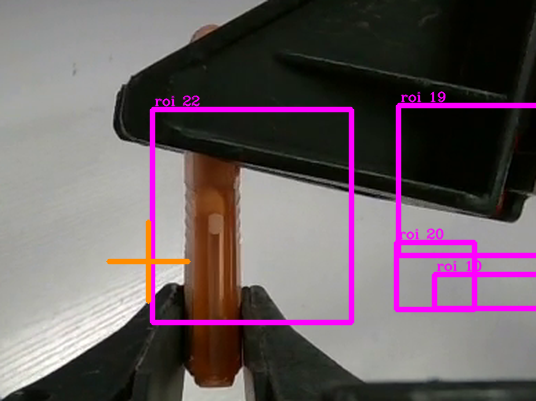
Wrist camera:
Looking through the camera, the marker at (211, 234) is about 125 mm away.
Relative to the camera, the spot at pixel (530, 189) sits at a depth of 118 mm.
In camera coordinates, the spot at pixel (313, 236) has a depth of 494 mm.
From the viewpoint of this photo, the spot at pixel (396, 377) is 436 mm away.
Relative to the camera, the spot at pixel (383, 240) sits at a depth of 520 mm.
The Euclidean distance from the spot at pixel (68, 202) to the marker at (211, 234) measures 336 mm.
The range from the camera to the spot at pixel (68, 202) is 427 mm.
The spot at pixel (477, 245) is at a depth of 561 mm.
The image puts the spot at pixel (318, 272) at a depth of 472 mm.
